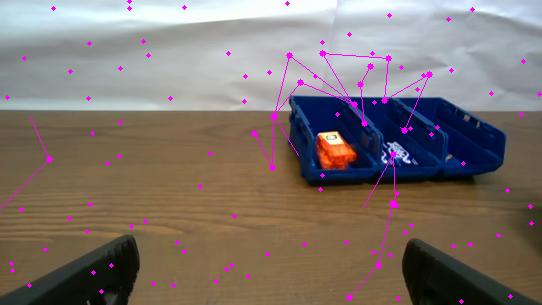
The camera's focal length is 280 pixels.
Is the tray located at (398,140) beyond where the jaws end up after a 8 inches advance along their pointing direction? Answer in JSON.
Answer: {"answer": true}
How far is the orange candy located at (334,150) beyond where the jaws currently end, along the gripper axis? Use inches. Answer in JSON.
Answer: {"answer_in": 11.6}
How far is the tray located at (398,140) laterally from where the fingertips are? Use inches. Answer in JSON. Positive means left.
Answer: {"left_in": -8.1}
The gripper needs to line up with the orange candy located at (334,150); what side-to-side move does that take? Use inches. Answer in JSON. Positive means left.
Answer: {"left_in": -3.3}
